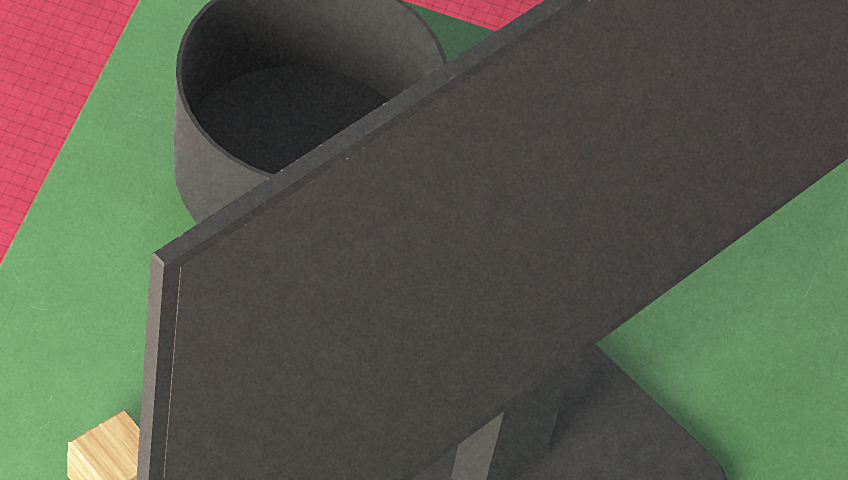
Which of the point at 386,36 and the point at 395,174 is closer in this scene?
the point at 395,174

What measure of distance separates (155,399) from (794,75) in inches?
18.09

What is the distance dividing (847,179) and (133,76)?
47.4 cm

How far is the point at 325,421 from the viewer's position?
4.436 ft

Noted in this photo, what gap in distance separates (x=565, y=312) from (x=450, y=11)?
1.471 metres

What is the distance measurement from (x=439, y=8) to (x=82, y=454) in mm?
1395

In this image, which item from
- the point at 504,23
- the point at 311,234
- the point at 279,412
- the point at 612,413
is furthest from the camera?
the point at 504,23

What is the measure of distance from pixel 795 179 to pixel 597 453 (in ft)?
0.684

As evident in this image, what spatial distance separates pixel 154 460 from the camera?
1.238 meters

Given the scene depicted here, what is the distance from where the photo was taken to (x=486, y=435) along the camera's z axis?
62.91 inches

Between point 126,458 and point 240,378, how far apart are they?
0.383 m

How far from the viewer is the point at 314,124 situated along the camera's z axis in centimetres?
181.1

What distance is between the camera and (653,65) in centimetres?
133.7

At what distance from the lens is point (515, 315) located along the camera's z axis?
1440 millimetres

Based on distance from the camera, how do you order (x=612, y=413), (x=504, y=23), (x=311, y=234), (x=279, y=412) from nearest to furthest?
1. (x=311, y=234)
2. (x=279, y=412)
3. (x=612, y=413)
4. (x=504, y=23)

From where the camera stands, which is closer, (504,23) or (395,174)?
(395,174)

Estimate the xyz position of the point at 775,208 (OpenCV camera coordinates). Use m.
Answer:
(0.206, -0.018, 1.631)

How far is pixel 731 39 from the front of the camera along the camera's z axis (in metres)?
1.387

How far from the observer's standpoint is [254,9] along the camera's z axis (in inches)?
70.02

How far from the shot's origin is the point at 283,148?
5.894ft

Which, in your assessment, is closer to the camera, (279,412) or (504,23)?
(279,412)

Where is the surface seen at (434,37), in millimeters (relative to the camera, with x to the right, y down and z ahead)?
(7, -127, 1746)

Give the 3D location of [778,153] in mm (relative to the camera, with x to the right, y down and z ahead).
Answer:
(199, -48, 1563)
